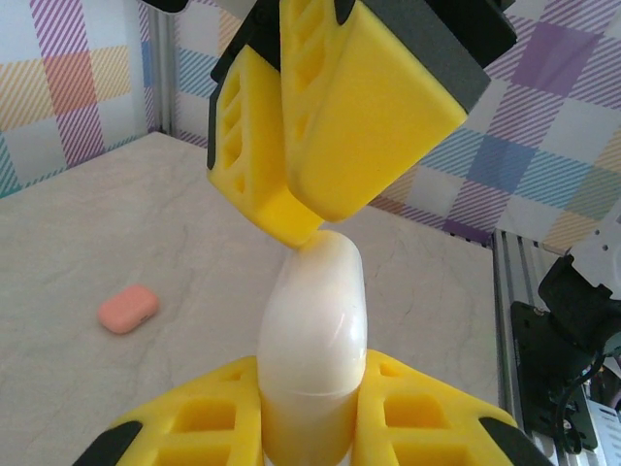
Range to the surface at column 324, row 297?
The depth is 6.9 centimeters.
How far into the scene is the salmon-pink case at column 128, row 309, counting from the camera?
Depth: 40.3 centimeters.
For this photo, is the white charging case at column 315, row 330 or the surface at column 100, row 374 closer to the camera?
Going with the white charging case at column 315, row 330.
How far away does the surface at column 486, row 365 sit from the point where this was shot?
About 45.4 centimeters.
Now determine: the surface at column 264, row 259 or the surface at column 148, row 293, which is farther from the camera?
The farther one is the surface at column 264, row 259.
does the surface at column 225, row 387 exceed 2.9 centimeters in distance from the camera
Return a boolean.
true
How far is the white charging case at column 315, row 330 to the salmon-pink case at column 128, row 309?
Looks like 39.2 centimeters.
Please tell me the depth of the surface at column 18, row 66 as seen from the camera.
Around 53.3 centimeters.
